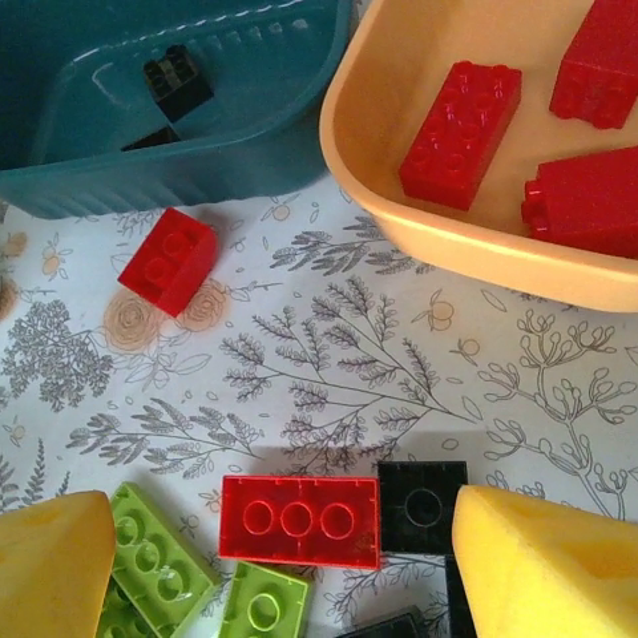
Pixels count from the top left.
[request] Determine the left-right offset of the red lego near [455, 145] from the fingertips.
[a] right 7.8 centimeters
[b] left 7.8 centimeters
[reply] [a]
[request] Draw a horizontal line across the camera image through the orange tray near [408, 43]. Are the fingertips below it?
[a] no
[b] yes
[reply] [b]
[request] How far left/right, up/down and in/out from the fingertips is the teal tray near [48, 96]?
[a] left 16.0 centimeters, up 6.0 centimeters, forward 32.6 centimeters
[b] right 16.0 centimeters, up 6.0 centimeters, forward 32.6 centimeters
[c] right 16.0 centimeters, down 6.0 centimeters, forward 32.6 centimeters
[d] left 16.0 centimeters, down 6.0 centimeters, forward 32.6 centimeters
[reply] [a]
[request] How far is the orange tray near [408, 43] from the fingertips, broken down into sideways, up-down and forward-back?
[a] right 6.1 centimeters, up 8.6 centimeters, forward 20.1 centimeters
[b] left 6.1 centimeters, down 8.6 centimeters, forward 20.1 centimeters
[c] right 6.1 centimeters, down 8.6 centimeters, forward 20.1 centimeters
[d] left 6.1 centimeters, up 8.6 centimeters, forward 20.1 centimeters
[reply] [a]
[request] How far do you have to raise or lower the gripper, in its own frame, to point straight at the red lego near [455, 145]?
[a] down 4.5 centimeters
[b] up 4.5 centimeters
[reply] [b]
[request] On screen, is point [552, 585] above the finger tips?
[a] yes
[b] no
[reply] [b]
